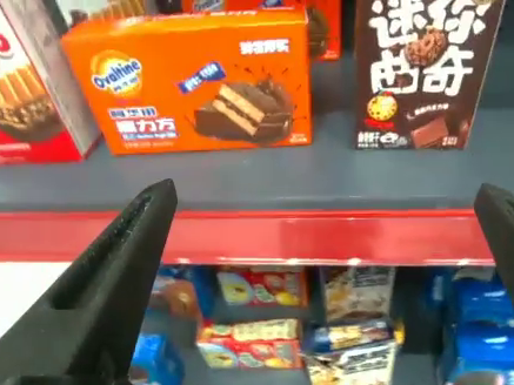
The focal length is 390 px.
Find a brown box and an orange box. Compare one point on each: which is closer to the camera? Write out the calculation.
Brown box: pixel (425, 40), depth ≈ 25.4 cm
Orange box: pixel (194, 80), depth ≈ 28.8 cm
Compare the depths: 25.4 < 28.8
Answer: brown box
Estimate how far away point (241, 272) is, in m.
0.64
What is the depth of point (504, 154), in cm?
30.4
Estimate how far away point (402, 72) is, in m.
0.27
